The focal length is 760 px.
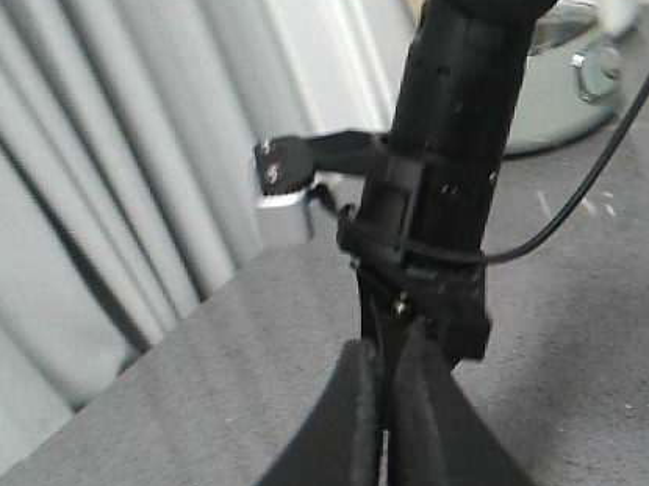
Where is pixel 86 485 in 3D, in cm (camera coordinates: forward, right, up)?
(69.8, -20.0, -20.3)

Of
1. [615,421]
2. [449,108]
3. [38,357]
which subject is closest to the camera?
[449,108]

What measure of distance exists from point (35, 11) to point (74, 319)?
12.58 inches

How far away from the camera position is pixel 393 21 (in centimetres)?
124.8

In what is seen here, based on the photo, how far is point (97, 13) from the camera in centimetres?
83.2

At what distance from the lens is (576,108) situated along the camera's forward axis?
93.3cm

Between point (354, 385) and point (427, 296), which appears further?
point (427, 296)

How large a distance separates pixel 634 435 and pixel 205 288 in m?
0.586

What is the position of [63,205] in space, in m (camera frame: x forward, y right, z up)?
(0.811, -0.265, 0.040)

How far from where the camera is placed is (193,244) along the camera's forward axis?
953mm

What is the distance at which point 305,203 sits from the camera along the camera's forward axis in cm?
34.6

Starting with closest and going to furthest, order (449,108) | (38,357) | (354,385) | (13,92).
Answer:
(354,385) < (449,108) < (13,92) < (38,357)

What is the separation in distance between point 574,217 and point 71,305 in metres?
0.536

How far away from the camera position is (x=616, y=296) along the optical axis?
0.654 metres

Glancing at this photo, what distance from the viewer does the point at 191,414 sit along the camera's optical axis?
735 mm

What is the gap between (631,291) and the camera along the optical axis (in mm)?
652

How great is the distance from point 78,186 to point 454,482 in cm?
80.4

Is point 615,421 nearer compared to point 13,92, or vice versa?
point 615,421

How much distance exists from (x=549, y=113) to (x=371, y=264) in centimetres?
64.6

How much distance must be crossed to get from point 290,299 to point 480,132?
1.808 feet

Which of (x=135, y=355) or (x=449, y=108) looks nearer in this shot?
(x=449, y=108)

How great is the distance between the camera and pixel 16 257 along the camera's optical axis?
0.790 metres

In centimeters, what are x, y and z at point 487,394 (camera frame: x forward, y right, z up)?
(60.6, 12.8, -11.8)
